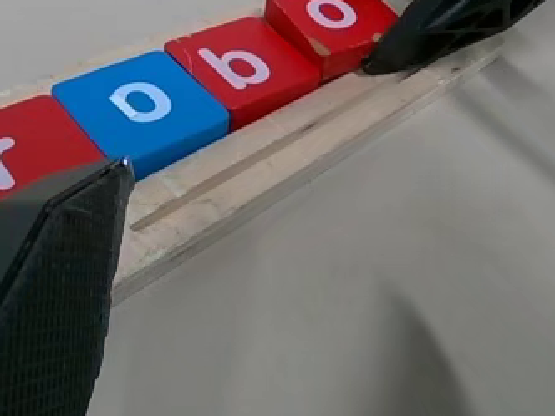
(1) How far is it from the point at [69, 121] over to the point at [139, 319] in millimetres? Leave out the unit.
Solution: 50
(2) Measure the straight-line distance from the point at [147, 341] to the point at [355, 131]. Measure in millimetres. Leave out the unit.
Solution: 81
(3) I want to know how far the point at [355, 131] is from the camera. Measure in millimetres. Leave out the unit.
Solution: 180
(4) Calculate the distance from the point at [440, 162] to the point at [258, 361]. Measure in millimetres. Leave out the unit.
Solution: 82
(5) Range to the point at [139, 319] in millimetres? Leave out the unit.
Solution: 137
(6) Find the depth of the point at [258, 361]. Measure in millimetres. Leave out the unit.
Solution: 135
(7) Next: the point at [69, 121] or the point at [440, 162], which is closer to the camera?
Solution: point at [69, 121]
